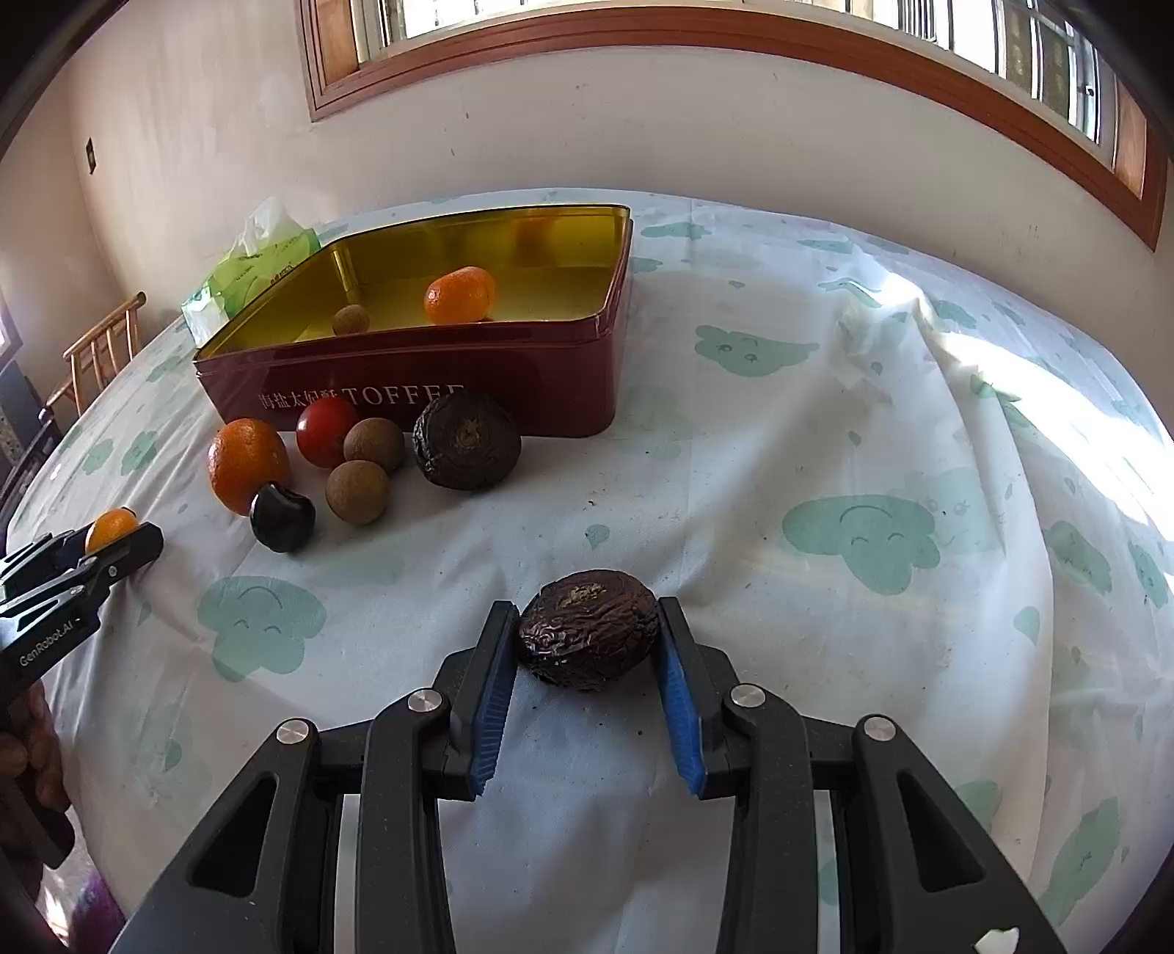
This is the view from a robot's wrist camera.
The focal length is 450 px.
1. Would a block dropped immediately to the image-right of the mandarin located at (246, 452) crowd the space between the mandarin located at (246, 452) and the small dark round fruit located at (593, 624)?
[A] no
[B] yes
[B]
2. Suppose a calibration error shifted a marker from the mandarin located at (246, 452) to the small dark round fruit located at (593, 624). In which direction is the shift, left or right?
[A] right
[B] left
[A]
